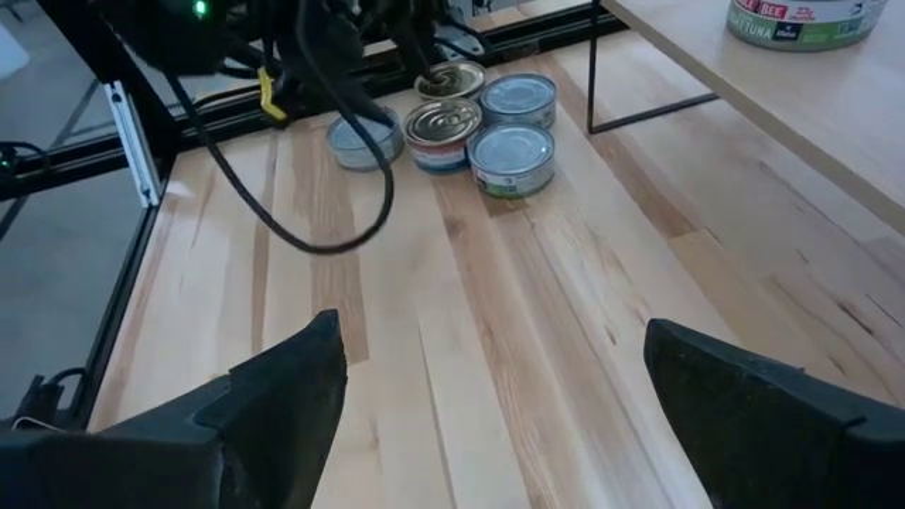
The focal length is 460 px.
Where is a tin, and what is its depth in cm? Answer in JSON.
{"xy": [511, 150], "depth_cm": 45.7}
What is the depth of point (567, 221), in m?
0.425
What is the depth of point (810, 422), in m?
0.063
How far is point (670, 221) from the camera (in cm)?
40.4
